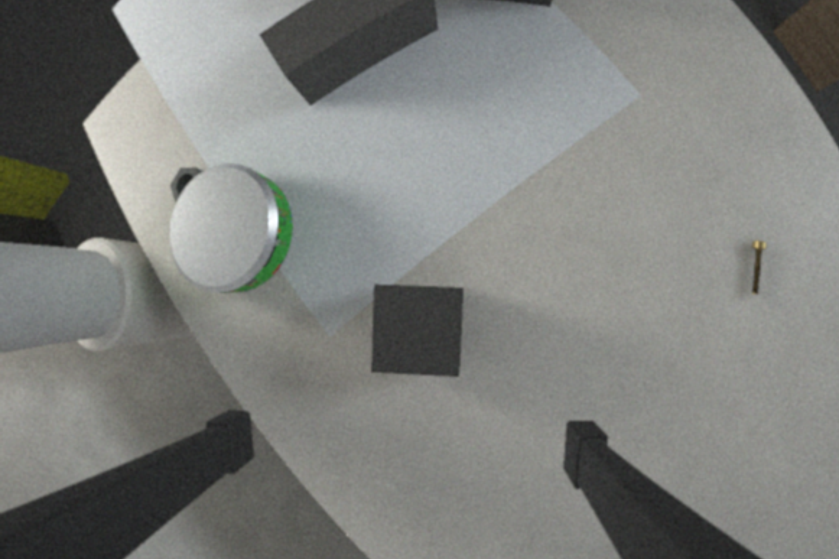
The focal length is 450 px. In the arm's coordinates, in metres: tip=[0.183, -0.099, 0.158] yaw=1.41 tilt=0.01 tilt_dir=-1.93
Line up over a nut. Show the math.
Nut: at (182, 179)
Where the gripper would land: (434, 369)
Offset right in the picture ≈ -0.190 m
Offset up in the picture ≈ 0.133 m
Picture right, in the arm's axes = (cos(yaw), sin(yaw)) = (cos(1.41), sin(1.41)) = (0.160, 0.987)
Picture up, in the arm's axes = (-sin(yaw), cos(yaw)) = (-0.987, 0.160)
Move = offset right × picture right + offset up × picture up = -0.190 × (0.160, 0.987) + 0.133 × (-0.987, 0.160) = (-0.162, -0.166) m
Goal = tip + move = (0.183, -0.099) + (-0.162, -0.166) = (0.021, -0.265) m
Distance to move = √((-0.162)² + (-0.166)²) = 0.232 m
Lined up already (within 0.02 m)? 0.232 ≥ 0.02, so no
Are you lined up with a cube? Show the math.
Cube: at (416, 330)
Where the gripper would land: (434, 369)
Offset right in the picture ≈ -0.007 m
Offset up in the picture ≈ 0.029 m
Picture right, in the arm's axes = (cos(yaw), sin(yaw)) = (cos(1.41), sin(1.41)) = (0.160, 0.987)
Picture up, in the arm's axes = (-sin(yaw), cos(yaw)) = (-0.987, 0.160)
Move = offset right × picture right + offset up × picture up = -0.007 × (0.160, 0.987) + 0.029 × (-0.987, 0.160) = (-0.030, -0.002) m
Goal = tip + move = (0.183, -0.099) + (-0.030, -0.002) = (0.153, -0.101) m
Distance to move = √((-0.030)² + (-0.002)²) = 0.030 m
Lined up (within 0.02 m)? 0.030 ≥ 0.02, so no
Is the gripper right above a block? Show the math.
Block: at (348, 32)
Where the gripper would land: (434, 369)
Offset right in the picture ≈ -0.054 m
Offset up in the picture ≈ 0.209 m
Picture right, in the arm's axes = (cos(yaw), sin(yaw)) = (cos(1.41), sin(1.41)) = (0.160, 0.987)
Picture up, in the arm's axes = (-sin(yaw), cos(yaw)) = (-0.987, 0.160)
Move = offset right × picture right + offset up × picture up = -0.054 × (0.160, 0.987) + 0.209 × (-0.987, 0.160) = (-0.215, -0.020) m
Goal = tip + move = (0.183, -0.099) + (-0.215, -0.020) = (-0.032, -0.119) m
Distance to move = √((-0.215)² + (-0.020)²) = 0.216 m
Lined up (within 0.02 m)? 0.216 ≥ 0.02, so no
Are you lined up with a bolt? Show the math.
Bolt: at (757, 265)
Where the gripper would land: (434, 369)
Offset right in the picture ≈ 0.230 m
Offset up in the picture ≈ 0.078 m
Picture right, in the arm's axes = (cos(yaw), sin(yaw)) = (cos(1.41), sin(1.41)) = (0.160, 0.987)
Picture up, in the arm's axes = (-sin(yaw), cos(yaw)) = (-0.987, 0.160)
Move = offset right × picture right + offset up × picture up = 0.230 × (0.160, 0.987) + 0.078 × (-0.987, 0.160) = (-0.040, 0.239) m
Goal = tip + move = (0.183, -0.099) + (-0.040, 0.239) = (0.143, 0.140) m
Distance to move = √((-0.040)² + 0.239²) = 0.242 m
Lined up (within 0.02 m)? 0.242 ≥ 0.02, so no
